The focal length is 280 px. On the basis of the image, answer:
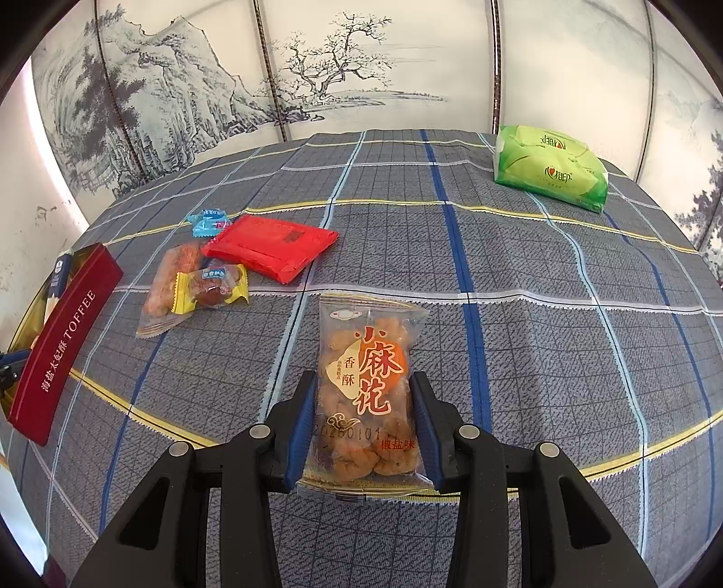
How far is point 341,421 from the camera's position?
10.1 centimetres

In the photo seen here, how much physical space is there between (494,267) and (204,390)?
20.0 centimetres

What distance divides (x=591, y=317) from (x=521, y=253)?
2.81 inches

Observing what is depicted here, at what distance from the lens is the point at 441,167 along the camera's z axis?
0.292 metres

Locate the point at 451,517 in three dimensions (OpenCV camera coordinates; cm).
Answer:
(3.6, 8.7, 8.6)

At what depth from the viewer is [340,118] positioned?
0.522 meters

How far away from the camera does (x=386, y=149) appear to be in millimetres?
350

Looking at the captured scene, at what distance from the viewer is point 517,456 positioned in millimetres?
67

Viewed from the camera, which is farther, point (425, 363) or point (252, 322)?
point (252, 322)

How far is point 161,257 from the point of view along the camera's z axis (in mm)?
244

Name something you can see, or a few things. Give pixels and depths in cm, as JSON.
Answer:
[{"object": "yellow-wrapped cake", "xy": [212, 287], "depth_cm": 16.8}, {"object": "green pack", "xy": [549, 169], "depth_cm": 21.1}, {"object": "blue candy", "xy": [208, 221], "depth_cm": 22.2}, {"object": "red packet", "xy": [271, 246], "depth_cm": 19.7}]

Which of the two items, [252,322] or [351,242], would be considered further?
[351,242]

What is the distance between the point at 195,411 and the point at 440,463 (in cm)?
13.3

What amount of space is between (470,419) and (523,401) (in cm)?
3.0

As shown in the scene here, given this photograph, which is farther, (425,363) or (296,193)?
(296,193)

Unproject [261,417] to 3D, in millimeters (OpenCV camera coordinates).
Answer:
(-51, 56, 125)

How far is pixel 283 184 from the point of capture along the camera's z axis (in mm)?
302

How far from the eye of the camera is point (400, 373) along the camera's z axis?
0.109 meters
